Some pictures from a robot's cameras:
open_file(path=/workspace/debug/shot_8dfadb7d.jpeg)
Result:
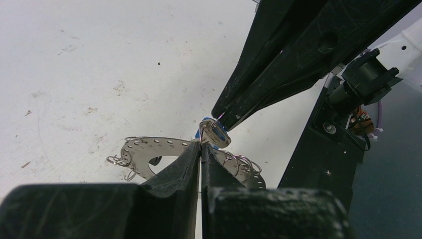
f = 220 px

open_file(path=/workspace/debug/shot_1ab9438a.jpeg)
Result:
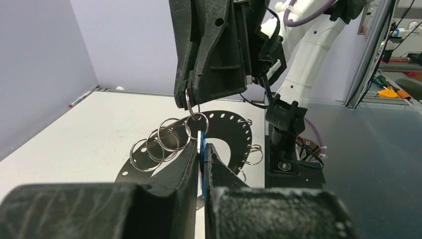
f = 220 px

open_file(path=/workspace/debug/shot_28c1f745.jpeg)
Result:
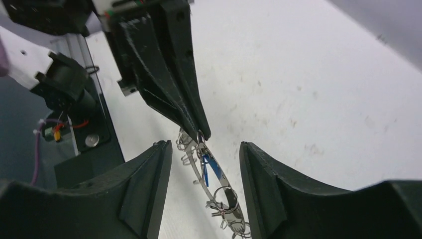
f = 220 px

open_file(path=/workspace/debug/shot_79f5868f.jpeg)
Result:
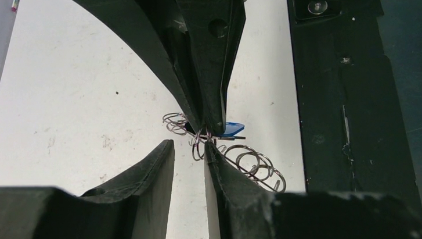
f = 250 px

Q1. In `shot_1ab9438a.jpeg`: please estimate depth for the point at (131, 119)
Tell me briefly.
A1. I'd say 73.3 centimetres.

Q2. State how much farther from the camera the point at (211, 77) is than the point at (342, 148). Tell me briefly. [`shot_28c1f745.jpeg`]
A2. Just about 10.3 centimetres.

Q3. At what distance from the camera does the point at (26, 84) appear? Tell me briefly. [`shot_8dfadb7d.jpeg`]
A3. Around 38.4 centimetres.

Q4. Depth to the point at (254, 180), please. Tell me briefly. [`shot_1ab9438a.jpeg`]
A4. About 50.6 centimetres.

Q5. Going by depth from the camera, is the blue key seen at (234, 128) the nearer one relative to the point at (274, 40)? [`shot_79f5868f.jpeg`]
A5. yes

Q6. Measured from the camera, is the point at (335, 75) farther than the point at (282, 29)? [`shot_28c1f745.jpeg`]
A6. no

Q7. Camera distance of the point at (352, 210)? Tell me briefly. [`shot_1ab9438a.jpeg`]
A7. I'd estimate 43.7 centimetres.

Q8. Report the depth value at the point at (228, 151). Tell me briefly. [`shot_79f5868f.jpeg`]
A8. 41.1 centimetres or so.

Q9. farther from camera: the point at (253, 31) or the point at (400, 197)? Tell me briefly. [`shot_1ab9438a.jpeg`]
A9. The point at (400, 197) is farther.

